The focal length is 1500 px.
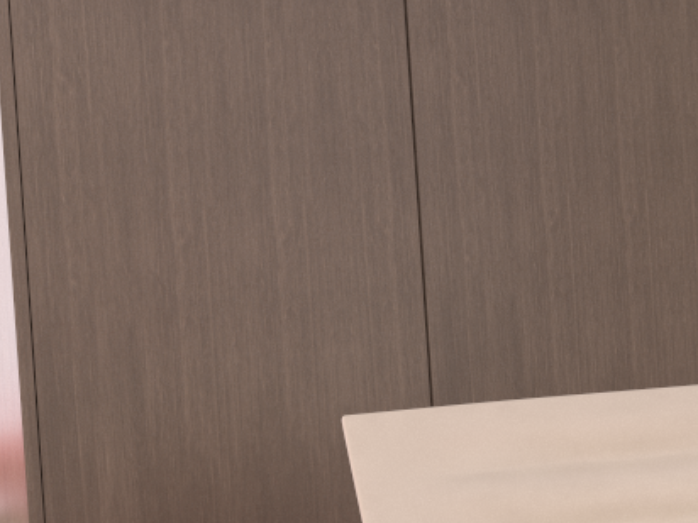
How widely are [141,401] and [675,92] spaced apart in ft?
3.89

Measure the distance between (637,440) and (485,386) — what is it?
0.81 meters

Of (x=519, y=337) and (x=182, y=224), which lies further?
(x=519, y=337)

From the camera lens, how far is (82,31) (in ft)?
7.60

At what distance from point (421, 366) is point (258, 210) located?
1.29ft

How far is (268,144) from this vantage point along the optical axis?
2.45 meters

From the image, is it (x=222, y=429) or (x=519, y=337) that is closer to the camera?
(x=222, y=429)

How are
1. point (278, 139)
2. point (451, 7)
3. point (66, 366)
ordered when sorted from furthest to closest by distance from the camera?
1. point (451, 7)
2. point (278, 139)
3. point (66, 366)

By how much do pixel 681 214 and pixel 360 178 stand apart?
68 centimetres

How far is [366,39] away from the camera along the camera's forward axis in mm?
2535

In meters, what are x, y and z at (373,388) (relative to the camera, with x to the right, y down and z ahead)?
(0.04, 0.21, 2.51)

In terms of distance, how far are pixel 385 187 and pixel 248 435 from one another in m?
0.48

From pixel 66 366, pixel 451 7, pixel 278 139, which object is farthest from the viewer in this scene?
pixel 451 7

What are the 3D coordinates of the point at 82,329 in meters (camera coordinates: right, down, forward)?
(-0.41, 0.10, 2.29)

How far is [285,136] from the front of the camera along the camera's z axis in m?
2.46

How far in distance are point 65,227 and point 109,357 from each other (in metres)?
0.21

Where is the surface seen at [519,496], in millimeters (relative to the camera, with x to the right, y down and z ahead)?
(197, 273, 1733)

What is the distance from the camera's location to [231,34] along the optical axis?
242 cm

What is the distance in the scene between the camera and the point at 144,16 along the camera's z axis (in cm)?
236

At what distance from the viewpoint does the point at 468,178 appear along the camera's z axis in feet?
8.57

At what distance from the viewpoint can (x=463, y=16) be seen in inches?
103

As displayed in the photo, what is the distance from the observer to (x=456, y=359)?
2.59 m

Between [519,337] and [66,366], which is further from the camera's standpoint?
[519,337]
